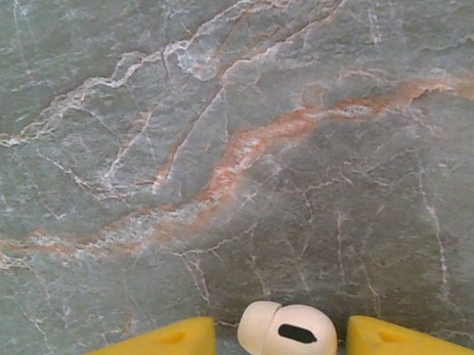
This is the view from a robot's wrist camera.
Distance from the fingertips to the white earbud at (x=294, y=336): 0.9 centimetres.
